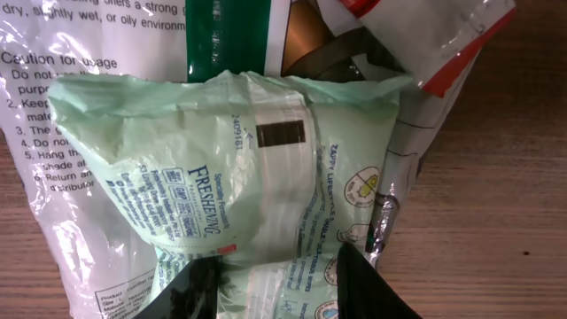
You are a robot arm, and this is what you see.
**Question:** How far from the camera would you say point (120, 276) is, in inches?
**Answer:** 4.1 in

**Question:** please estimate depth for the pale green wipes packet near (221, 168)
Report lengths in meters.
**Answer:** 0.062 m

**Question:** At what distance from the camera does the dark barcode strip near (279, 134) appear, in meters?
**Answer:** 0.063 m

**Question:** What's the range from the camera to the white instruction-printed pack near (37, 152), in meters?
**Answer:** 0.079 m

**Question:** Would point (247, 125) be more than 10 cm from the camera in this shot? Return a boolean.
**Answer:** false

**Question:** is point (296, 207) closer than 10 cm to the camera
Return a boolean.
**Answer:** true

